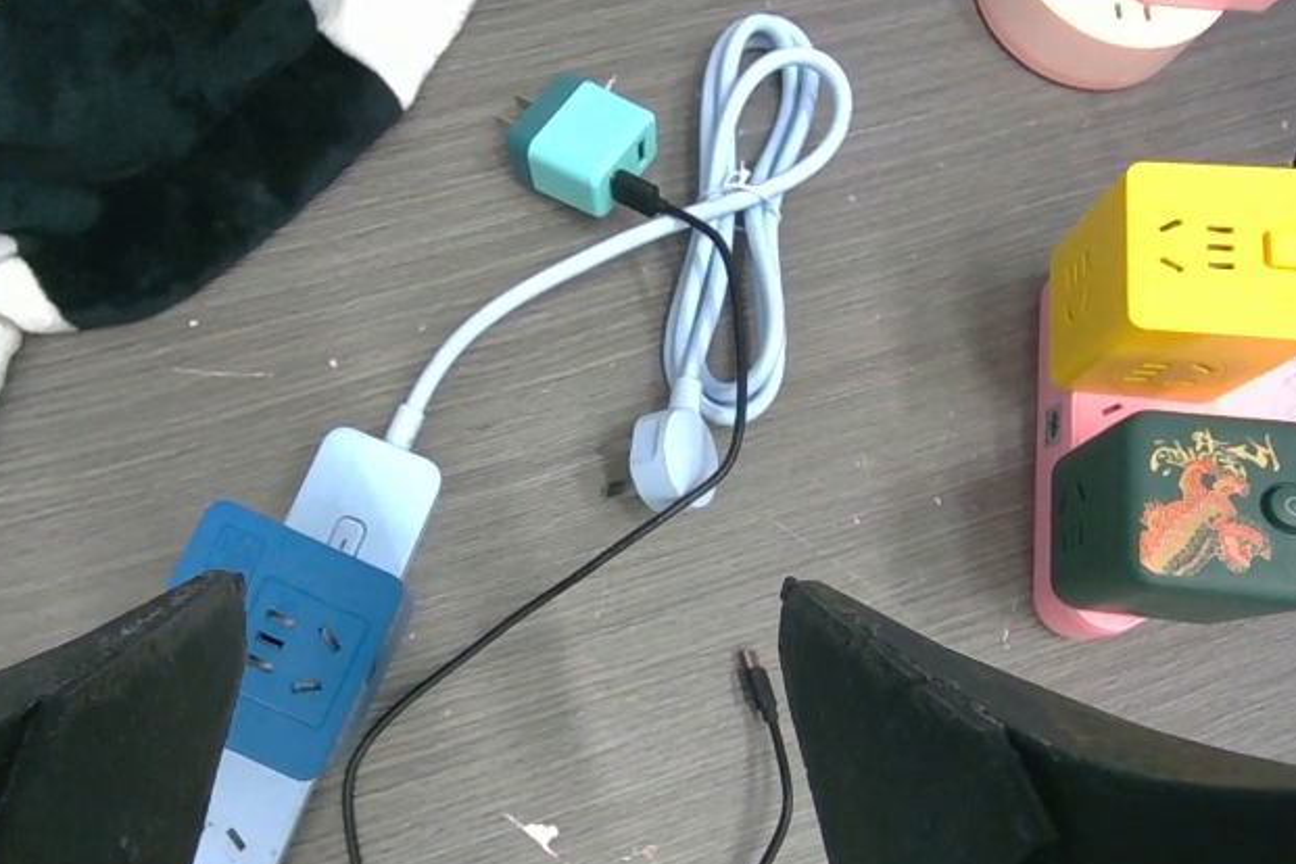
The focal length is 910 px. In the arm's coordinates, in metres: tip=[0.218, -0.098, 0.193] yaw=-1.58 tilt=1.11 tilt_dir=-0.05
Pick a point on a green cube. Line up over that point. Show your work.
Green cube: at (1192, 497)
Going straight down, the gripper lands at: (479, 652)
Error right in the image ≈ 0.208 m
Error up in the image ≈ 0.040 m
Image right, in the arm's axes = (cos(yaw), sin(yaw)) = (cos(-1.58), sin(-1.58)) = (-0.009, -1.000)
Image up, in the arm's axes = (-sin(yaw), cos(yaw)) = (1.000, -0.009)
Move = error right × image right + error up × image up = 0.208 × (-0.009, -1.000) + 0.040 × (1.000, -0.009) = (0.038, -0.208) m
Goal = tip + move = (0.218, -0.098) + (0.038, -0.208) = (0.256, -0.306) m
Distance to move = √(0.038² + (-0.208)²) = 0.211 m
Lined up before the move (within 0.02 m)? 0.211 ≥ 0.02, so no
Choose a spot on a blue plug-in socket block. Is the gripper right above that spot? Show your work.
Blue plug-in socket block: at (326, 604)
Going straight down, the gripper lands at: (479, 652)
Error right in the image ≈ -0.044 m
Error up in the image ≈ 0.009 m
Image right, in the arm's axes = (cos(yaw), sin(yaw)) = (cos(-1.58), sin(-1.58)) = (-0.009, -1.000)
Image up, in the arm's axes = (-sin(yaw), cos(yaw)) = (1.000, -0.009)
Move = error right × image right + error up × image up = -0.044 × (-0.009, -1.000) + 0.009 × (1.000, -0.009) = (0.009, 0.044) m
Goal = tip + move = (0.218, -0.098) + (0.009, 0.044) = (0.227, -0.054) m
Distance to move = √(0.009² + 0.044²) = 0.045 m
Lined up (within 0.02 m)? 0.045 ≥ 0.02, so no
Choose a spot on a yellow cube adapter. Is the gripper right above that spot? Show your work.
Yellow cube adapter: at (1192, 274)
Going straight down, the gripper lands at: (479, 652)
Error right in the image ≈ 0.219 m
Error up in the image ≈ 0.112 m
Image right, in the arm's axes = (cos(yaw), sin(yaw)) = (cos(-1.58), sin(-1.58)) = (-0.009, -1.000)
Image up, in the arm's axes = (-sin(yaw), cos(yaw)) = (1.000, -0.009)
Move = error right × image right + error up × image up = 0.219 × (-0.009, -1.000) + 0.112 × (1.000, -0.009) = (0.110, -0.220) m
Goal = tip + move = (0.218, -0.098) + (0.110, -0.220) = (0.328, -0.318) m
Distance to move = √(0.110² + (-0.220)²) = 0.246 m
Lined up (within 0.02 m)? 0.246 ≥ 0.02, so no
